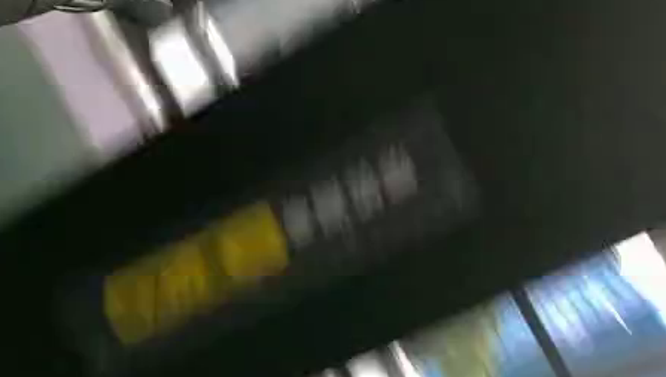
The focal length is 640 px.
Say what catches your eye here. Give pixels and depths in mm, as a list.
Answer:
- black scanner post (389, 164): 265 mm

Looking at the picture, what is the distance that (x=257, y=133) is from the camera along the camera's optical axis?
27.0 centimetres

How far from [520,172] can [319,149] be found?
0.261 ft

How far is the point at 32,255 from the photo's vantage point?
29.6cm

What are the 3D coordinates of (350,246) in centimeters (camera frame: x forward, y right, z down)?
(27.4, 0.6, 2.4)

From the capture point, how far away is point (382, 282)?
0.908 feet

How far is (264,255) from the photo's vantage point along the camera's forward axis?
0.280m

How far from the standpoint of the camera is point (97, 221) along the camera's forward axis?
288 mm

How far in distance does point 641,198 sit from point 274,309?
0.153 metres

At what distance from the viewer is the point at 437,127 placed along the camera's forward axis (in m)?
0.260

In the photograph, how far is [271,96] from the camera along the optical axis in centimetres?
26.7

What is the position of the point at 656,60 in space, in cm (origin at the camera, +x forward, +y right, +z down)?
(24.8, 11.9, -4.8)

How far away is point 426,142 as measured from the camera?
10.31 inches

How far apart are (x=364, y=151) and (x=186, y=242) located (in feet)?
0.293
